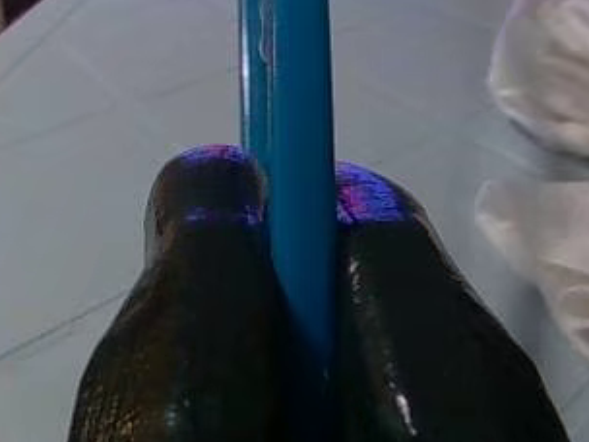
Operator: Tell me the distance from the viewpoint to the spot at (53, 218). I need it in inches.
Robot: 11.2
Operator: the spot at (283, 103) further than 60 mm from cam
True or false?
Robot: true
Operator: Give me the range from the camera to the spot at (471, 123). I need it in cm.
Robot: 35.8
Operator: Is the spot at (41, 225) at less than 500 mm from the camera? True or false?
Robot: true
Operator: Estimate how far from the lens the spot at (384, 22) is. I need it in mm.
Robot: 468
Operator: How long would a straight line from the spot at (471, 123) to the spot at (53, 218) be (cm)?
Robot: 18.8
